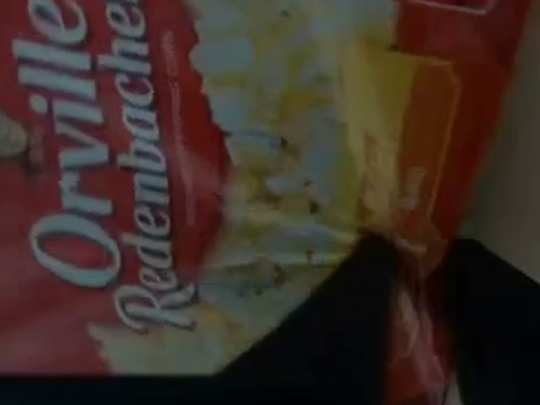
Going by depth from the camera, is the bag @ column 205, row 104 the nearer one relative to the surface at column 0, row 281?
yes
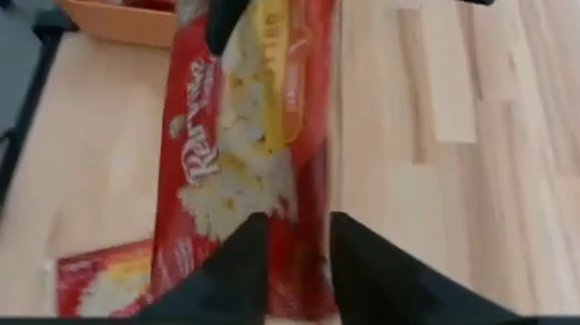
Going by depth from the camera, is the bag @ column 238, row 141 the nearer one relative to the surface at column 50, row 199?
yes
